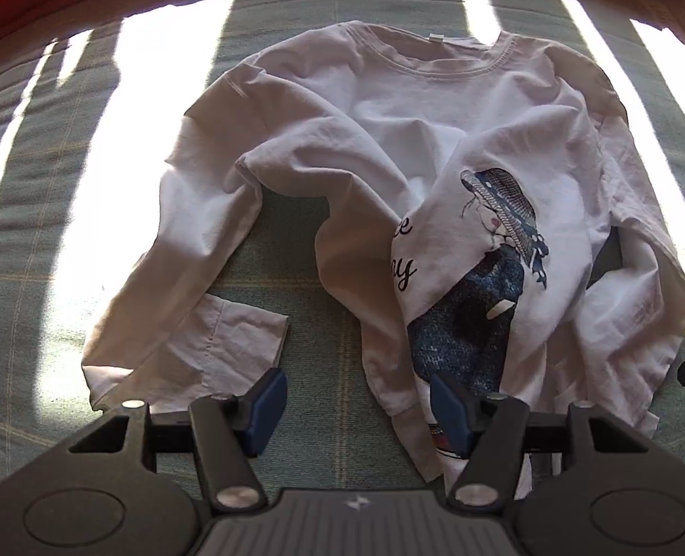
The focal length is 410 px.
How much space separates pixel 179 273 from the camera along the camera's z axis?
10.64 inches

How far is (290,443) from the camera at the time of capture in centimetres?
26.3

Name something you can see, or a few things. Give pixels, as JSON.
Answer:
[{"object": "white long-sleeved shirt", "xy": [389, 144]}]

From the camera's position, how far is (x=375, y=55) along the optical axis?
0.35 m

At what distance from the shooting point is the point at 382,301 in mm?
272

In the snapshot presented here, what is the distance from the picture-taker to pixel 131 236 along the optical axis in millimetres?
318

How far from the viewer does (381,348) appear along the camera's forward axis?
0.881 feet

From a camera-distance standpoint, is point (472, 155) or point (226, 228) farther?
point (226, 228)

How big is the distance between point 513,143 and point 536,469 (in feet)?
0.77

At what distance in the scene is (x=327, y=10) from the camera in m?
0.40

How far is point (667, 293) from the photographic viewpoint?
0.26 m

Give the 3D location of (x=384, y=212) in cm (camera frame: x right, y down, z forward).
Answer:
(2.6, -4.1, 25.2)

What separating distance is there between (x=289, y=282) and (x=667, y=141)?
43.8cm

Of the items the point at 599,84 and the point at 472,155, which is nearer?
the point at 472,155

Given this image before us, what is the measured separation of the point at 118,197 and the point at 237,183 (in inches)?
4.83

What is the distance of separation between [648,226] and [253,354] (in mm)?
341

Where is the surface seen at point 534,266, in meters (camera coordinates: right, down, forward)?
(0.112, -0.007, 0.219)

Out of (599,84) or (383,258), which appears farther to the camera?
(599,84)
